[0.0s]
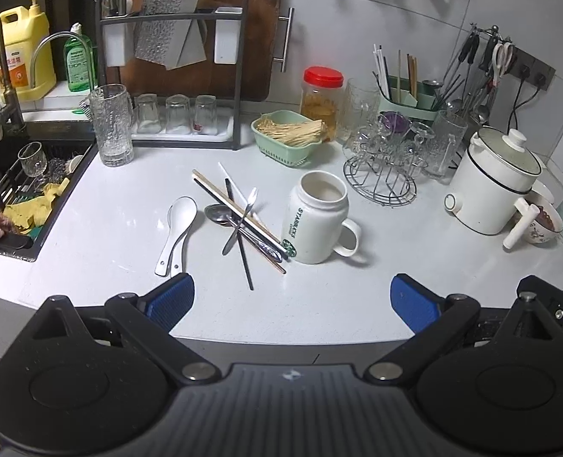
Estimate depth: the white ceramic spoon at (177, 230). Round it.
About 49 cm.

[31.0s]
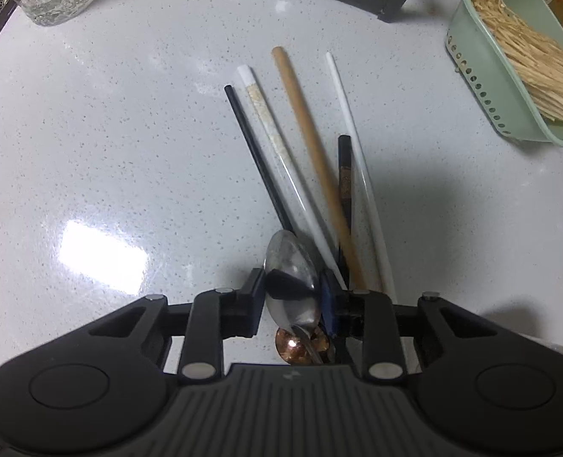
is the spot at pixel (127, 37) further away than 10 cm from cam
Yes.

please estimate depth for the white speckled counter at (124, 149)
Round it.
About 17 cm.

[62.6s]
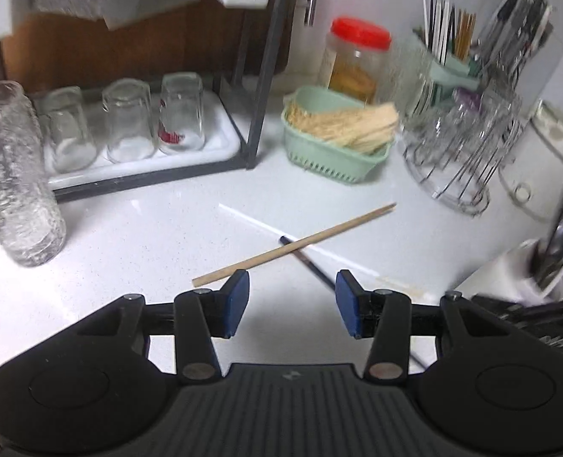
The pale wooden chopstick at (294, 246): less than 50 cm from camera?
Yes.

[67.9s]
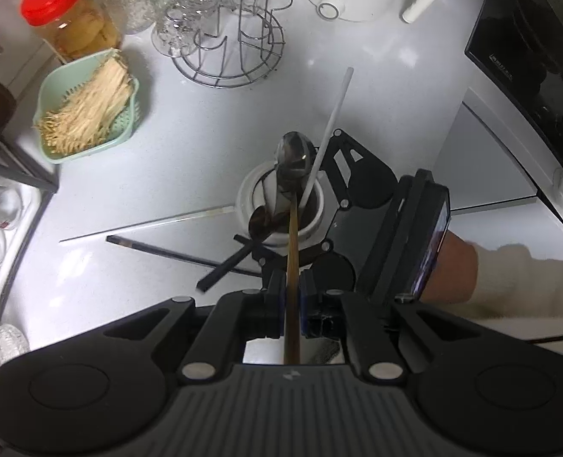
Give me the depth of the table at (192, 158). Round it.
About 39 cm.

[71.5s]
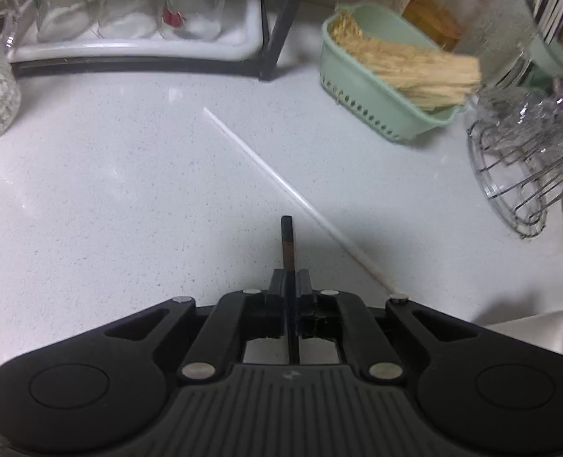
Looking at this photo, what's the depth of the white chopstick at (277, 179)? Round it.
About 23 cm.

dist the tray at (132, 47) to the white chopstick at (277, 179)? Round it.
About 16 cm.

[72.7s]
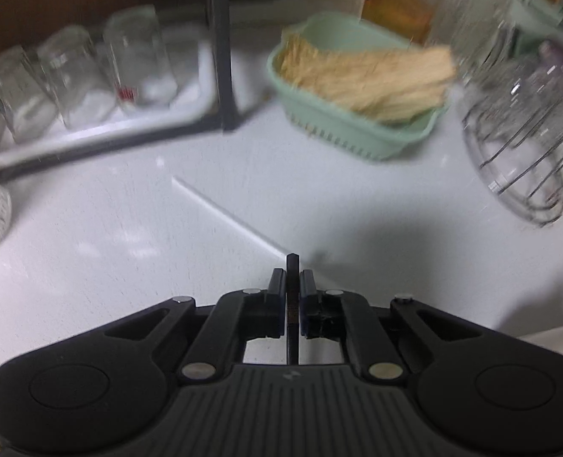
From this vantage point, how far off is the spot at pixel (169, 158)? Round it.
About 25 cm.

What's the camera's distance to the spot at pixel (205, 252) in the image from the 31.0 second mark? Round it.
About 17 cm.

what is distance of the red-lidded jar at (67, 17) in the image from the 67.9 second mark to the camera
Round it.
About 24 cm.

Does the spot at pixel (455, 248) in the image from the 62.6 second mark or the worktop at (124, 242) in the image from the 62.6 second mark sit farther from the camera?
The spot at pixel (455, 248) in the image from the 62.6 second mark.

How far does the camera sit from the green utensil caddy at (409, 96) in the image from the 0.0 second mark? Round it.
About 67 cm.

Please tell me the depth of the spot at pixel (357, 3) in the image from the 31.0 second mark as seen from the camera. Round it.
About 18 cm.

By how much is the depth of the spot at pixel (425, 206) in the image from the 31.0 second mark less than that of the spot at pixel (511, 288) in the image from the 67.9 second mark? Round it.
5 cm.

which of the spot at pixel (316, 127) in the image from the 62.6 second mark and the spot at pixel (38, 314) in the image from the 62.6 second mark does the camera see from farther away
The spot at pixel (316, 127) in the image from the 62.6 second mark.

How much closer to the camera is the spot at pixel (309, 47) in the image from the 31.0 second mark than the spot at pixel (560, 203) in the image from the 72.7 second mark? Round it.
9 cm.

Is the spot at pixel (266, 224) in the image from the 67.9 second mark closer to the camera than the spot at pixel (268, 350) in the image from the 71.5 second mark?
No.

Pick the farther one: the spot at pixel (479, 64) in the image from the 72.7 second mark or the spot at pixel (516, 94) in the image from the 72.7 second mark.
The spot at pixel (479, 64) in the image from the 72.7 second mark.

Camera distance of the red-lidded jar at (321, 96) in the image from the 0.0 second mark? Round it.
About 66 cm.

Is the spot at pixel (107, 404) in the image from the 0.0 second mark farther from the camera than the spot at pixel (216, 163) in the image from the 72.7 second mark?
No.

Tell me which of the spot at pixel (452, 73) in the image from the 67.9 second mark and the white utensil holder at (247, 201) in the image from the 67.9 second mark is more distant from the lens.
The spot at pixel (452, 73) in the image from the 67.9 second mark.

